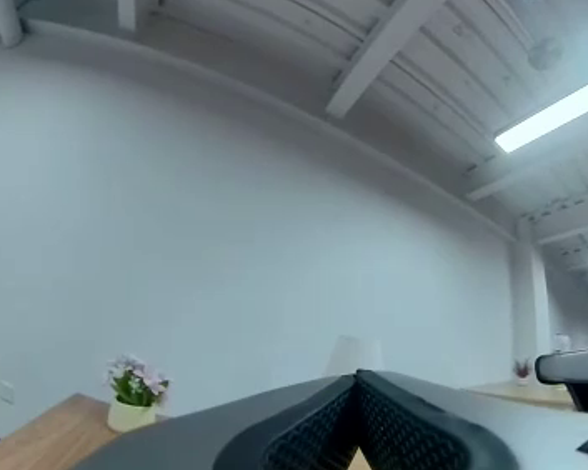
Q1. What distance separates point column 154, row 154 from the camera?
(1) 2.10 metres (2) 4.49 metres (3) 3.07 metres (4) 1.43 metres
A1. (4)

Q2. From this vantage point, how far off is point column 517, row 155?
(1) 0.58 metres (2) 0.98 metres (3) 1.65 metres
A2. (3)

Q3. Is point column 508, row 169 out past 3 metres from the camera?
(1) Yes (2) No
A3. (2)

Q4. what is distance of point column 247, row 60 to the camera
(1) 2.68 metres (2) 1.06 metres (3) 1.69 metres (4) 4.26 metres
A4. (3)

Q5. Find the distance between point column 169, row 105 and the camera.
(1) 6.00 metres (2) 3.04 metres (3) 0.78 metres (4) 1.54 metres
A5. (4)

Q6. Tell me the distance between the camera and point column 382, row 72.
(1) 2.86 metres (2) 1.63 metres
A6. (2)

Q7. Point column 154, row 154 is how far from point column 382, row 72?
(1) 1.66 metres (2) 2.63 metres (3) 4.18 metres (4) 1.04 metres
A7. (1)

